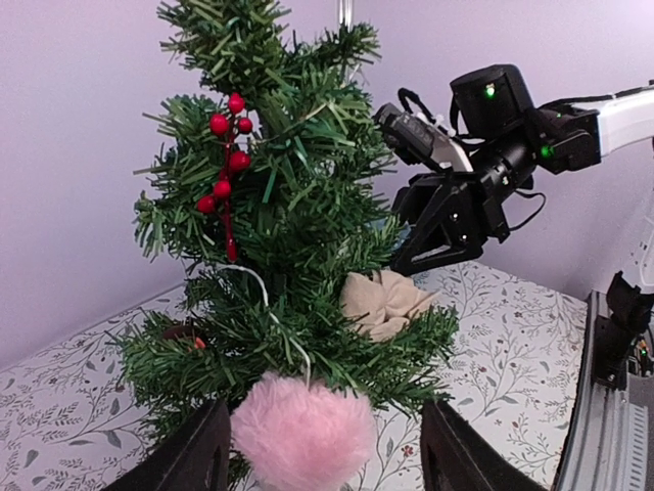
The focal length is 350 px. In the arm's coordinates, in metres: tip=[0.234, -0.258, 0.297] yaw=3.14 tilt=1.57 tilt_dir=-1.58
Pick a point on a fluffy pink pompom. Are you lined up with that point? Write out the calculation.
Fluffy pink pompom: at (301, 430)
Where the gripper would land if it went straight down: (320, 484)
Offset right in the image ≈ -0.008 m
Offset up in the image ≈ 0.015 m
Image right, in the arm's axes = (cos(yaw), sin(yaw)) = (cos(3.14), sin(3.14)) = (-1.000, 0.002)
Image up, in the arm's axes = (-sin(yaw), cos(yaw)) = (-0.002, -1.000)
Move = offset right × image right + offset up × image up = -0.008 × (-1.000, 0.002) + 0.015 × (-0.002, -1.000) = (0.008, -0.015) m
Target = tip + move = (0.234, -0.258) + (0.008, -0.015) = (0.242, -0.273) m
Length of the move = √(0.008² + (-0.015)²) = 0.017 m
Lined up (within 0.02 m)? 0.017 < 0.02, so yes
